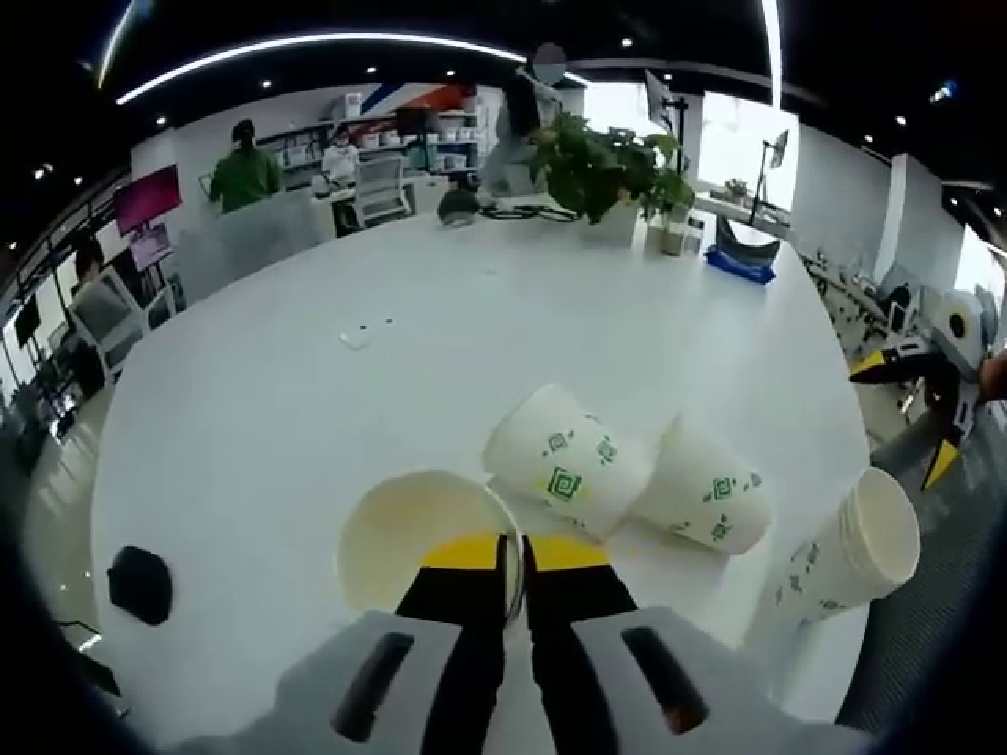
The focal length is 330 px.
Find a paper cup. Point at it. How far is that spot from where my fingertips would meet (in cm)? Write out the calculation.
Where the fingertips would meet: pixel (504, 504), depth ≈ 12.4 cm
Paper cup: pixel (554, 452), depth ≈ 17.4 cm
Ahead = object depth - fingertip depth = 17.4 - 12.4 = 5.0 cm
Right of the fingertips ≈ 2.6 cm
Down from the fingertips ≈ -1.0 cm
Straight-line distance = √(ahead² + right² + down²) = √(5.0² + 2.6² + (-1.0)²) = 5.7 cm
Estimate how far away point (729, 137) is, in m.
3.256
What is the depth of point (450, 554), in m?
0.091
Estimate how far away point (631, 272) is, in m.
0.554
